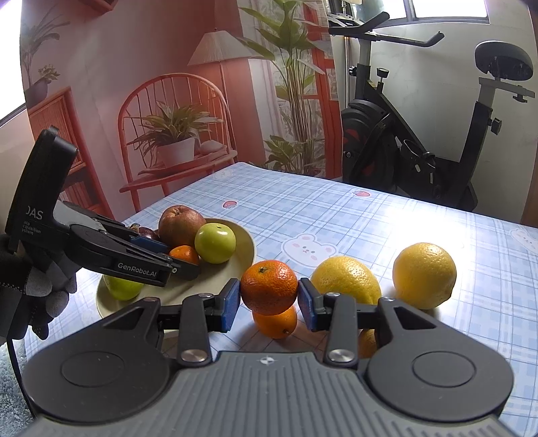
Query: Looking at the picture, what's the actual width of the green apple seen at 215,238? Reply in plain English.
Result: The physical width of the green apple seen at 215,238 comes out to 0.045 meters.
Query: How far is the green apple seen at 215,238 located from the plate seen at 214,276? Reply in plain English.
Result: The estimated distance from the plate seen at 214,276 to the green apple seen at 215,238 is 0.042 meters.
